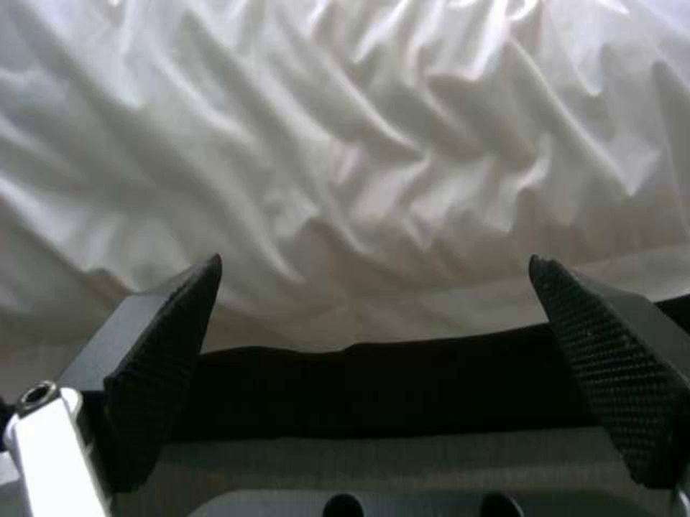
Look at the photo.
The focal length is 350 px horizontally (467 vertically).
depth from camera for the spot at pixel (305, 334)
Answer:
30.0 cm
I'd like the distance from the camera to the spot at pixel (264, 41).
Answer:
26.2 cm
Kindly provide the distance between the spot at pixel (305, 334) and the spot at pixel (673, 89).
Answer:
33.5 cm
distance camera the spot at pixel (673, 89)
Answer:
27.6 cm
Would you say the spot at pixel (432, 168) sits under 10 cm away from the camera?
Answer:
No
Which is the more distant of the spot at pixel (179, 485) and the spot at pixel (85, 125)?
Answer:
The spot at pixel (179, 485)
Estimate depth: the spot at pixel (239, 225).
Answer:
26.2 cm
